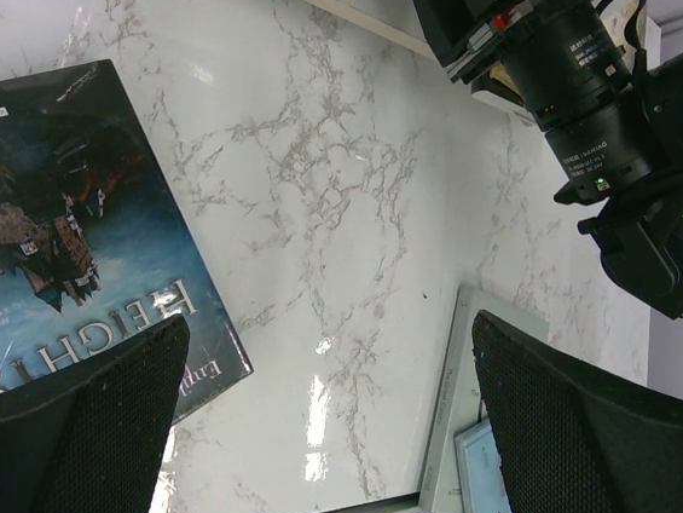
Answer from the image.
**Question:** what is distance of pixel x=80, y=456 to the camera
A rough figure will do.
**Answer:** The camera is separated from pixel x=80, y=456 by 0.08 m.

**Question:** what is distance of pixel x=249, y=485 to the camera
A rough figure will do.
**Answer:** The camera is separated from pixel x=249, y=485 by 0.34 m.

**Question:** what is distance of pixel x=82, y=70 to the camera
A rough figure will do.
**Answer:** The camera is separated from pixel x=82, y=70 by 0.26 m.

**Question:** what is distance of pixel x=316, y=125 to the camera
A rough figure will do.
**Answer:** The camera is separated from pixel x=316, y=125 by 0.39 m.

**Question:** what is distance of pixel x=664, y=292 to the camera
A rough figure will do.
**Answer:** The camera is separated from pixel x=664, y=292 by 0.28 m.

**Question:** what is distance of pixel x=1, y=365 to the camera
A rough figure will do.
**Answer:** The camera is separated from pixel x=1, y=365 by 0.24 m.

